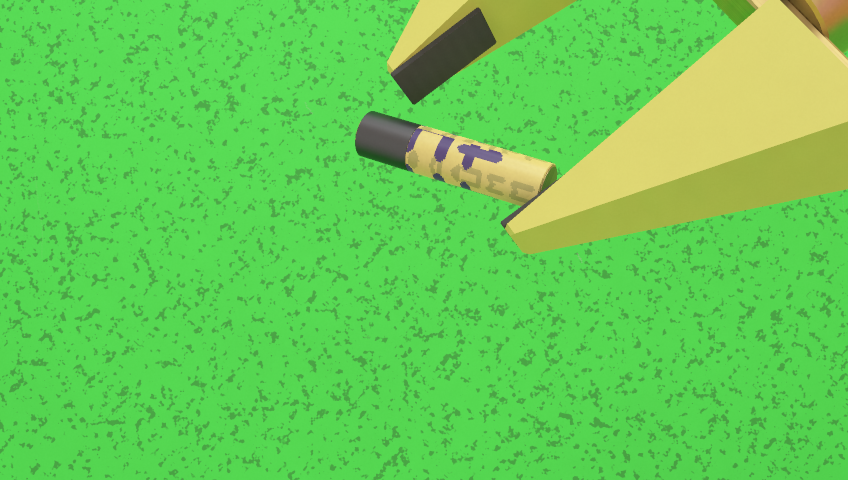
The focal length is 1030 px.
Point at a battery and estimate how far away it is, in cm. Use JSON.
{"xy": [453, 158], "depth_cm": 21.7}
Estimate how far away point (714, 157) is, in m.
0.190
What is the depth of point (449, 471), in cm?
41.3
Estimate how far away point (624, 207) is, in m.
0.202
